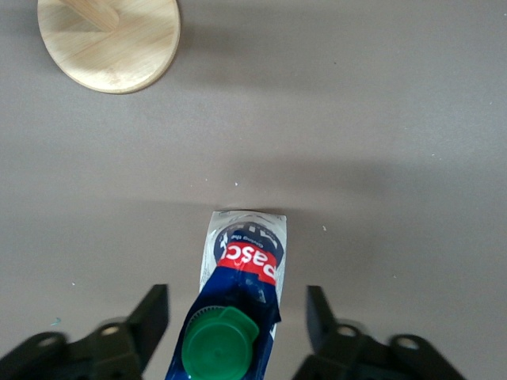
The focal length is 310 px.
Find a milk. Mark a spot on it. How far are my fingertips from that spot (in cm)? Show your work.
Where the fingertips would meet: pixel (236, 309), depth ≈ 16.4 cm
Milk: pixel (242, 286), depth ≈ 14.2 cm
Forward = object depth − fingertip depth = 14.2 − 16.4 = -2.2 cm
Right of the fingertips ≈ 0.4 cm
Down from the fingertips ≈ -1.9 cm
Distance = √(forward² + right² + down²) = √((-2.2)² + 0.4² + (-1.9)²) = 2.9 cm
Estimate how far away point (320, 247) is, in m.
0.324
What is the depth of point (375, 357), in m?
0.104
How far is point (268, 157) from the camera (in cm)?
30.7
